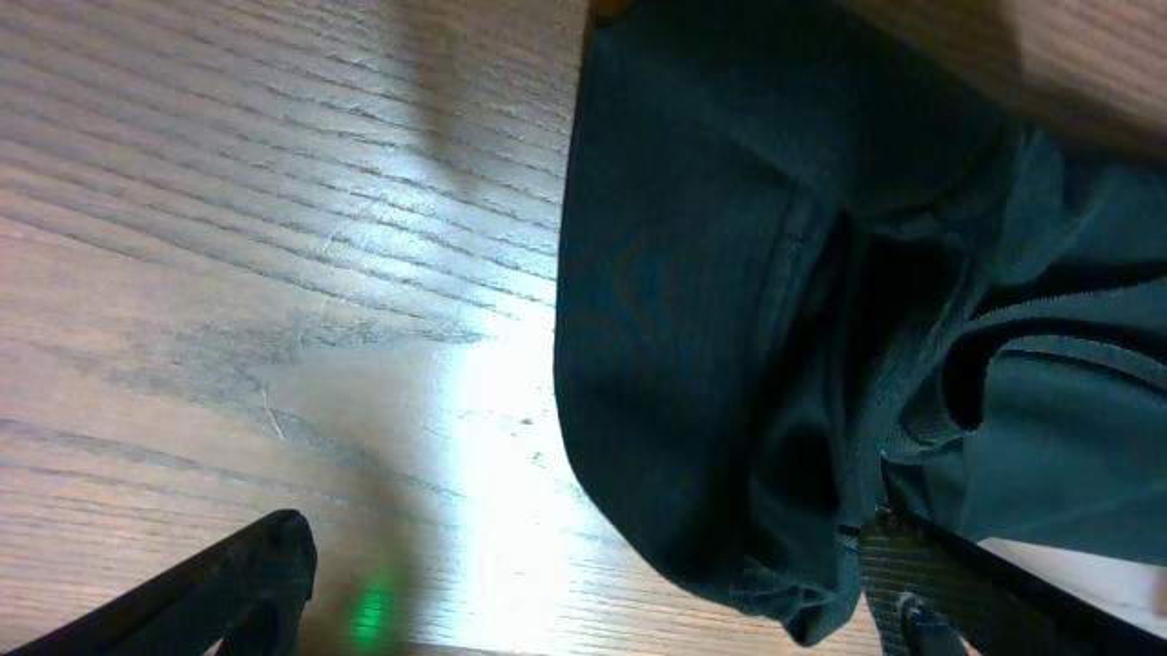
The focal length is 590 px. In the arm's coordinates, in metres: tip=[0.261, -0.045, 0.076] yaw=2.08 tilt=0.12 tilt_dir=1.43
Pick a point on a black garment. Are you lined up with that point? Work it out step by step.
Black garment: pixel (865, 274)
Going straight down, the gripper lands at: (557, 294)
Gap right in the picture ≈ 0.083 m
Gap up in the picture ≈ 0.011 m
Picture right, in the arm's axes = (cos(yaw), sin(yaw)) = (cos(2.08), sin(2.08)) = (-0.487, 0.873)
Picture up, in the arm's axes = (-sin(yaw), cos(yaw)) = (-0.873, -0.487)
Move = gap right × picture right + gap up × picture up = 0.083 × (-0.487, 0.873) + 0.011 × (-0.873, -0.487) = (-0.050, 0.067) m
New position = tip + move = (0.261, -0.045) + (-0.050, 0.067) = (0.211, 0.022) m
Distance to move = √((-0.050)² + 0.067²) = 0.084 m
Lined up (within 0.02 m)? 0.084 ≥ 0.02, so no
